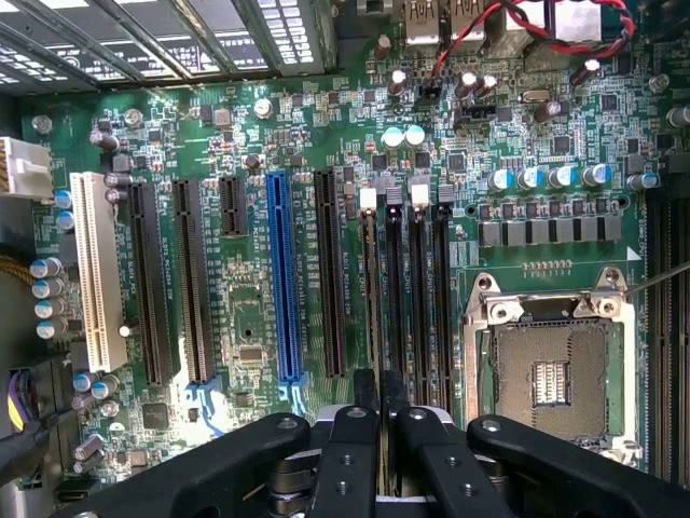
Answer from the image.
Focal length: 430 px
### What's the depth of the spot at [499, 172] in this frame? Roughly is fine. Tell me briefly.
The depth of the spot at [499, 172] is 18 cm.

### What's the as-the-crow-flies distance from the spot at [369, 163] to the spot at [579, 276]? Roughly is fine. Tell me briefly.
As the crow flies, the spot at [369, 163] to the spot at [579, 276] is 11 cm.

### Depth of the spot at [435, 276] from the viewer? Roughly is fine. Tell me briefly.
Along the camera's viewing axis, the spot at [435, 276] is 19 cm out.

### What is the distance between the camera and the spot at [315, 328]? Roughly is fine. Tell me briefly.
In camera coordinates, the spot at [315, 328] has a depth of 19 cm.

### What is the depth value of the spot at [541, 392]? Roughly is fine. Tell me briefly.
The camera is separated from the spot at [541, 392] by 19 cm.

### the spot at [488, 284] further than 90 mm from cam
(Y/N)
Y

